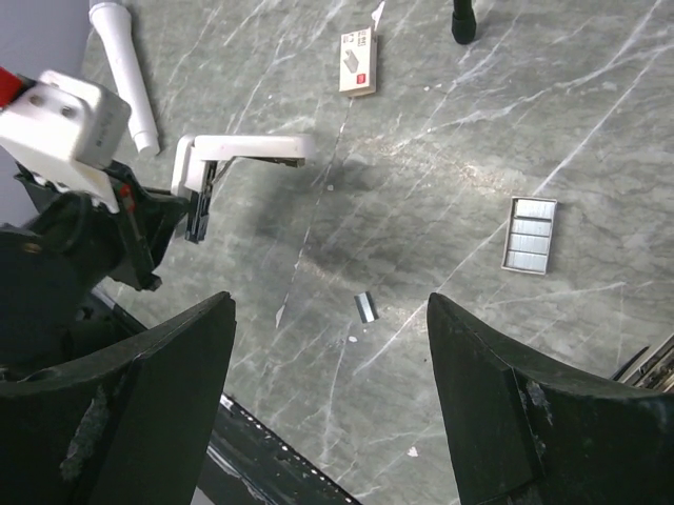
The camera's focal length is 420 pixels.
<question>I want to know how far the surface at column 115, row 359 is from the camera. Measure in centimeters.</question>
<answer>8.5 cm</answer>
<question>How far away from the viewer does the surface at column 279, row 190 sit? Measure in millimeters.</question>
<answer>426 mm</answer>
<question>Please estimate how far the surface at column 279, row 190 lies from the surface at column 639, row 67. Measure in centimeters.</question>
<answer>31.0 cm</answer>
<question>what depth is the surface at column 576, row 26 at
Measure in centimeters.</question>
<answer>28.9 cm</answer>
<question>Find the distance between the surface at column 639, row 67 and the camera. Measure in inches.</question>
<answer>10.6 in</answer>
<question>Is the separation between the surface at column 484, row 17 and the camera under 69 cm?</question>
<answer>Yes</answer>
